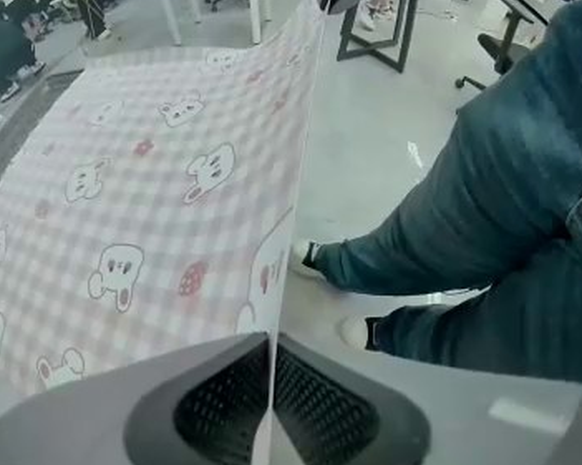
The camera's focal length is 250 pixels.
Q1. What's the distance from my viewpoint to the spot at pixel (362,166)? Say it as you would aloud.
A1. four feet

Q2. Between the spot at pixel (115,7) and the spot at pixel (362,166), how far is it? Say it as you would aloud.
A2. fourteen feet

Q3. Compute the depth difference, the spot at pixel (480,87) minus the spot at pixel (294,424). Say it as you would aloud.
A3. four feet

